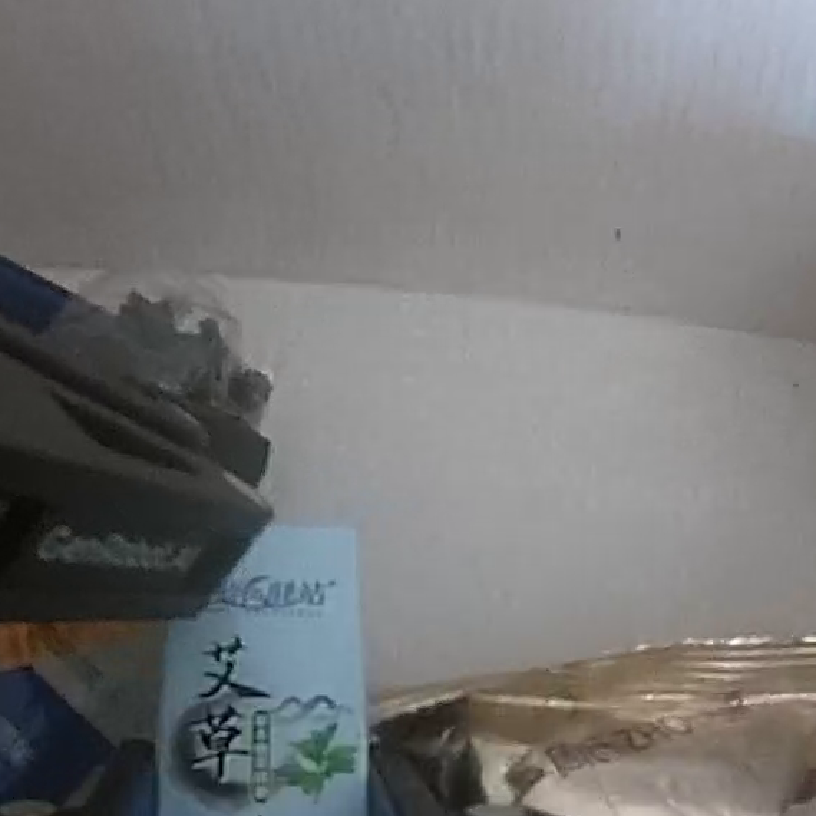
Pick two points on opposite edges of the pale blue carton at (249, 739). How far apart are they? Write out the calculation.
Actual span ~ 2.7 cm
Edges: (157, 739), (364, 739)
Apparent span = 364 - 157 = 207 px
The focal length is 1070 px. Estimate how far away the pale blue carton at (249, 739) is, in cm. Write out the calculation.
Depth = focal length * actual span / apparent span = 1070 * 2.7 / 207 = 14.0 cm
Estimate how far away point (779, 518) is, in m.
0.21
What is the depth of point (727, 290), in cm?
22.1
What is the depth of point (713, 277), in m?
0.22
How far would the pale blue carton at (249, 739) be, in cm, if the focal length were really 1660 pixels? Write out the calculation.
Depth = focal length * actual span / apparent span = 1660 * 2.7 / 207 = 21.7 cm
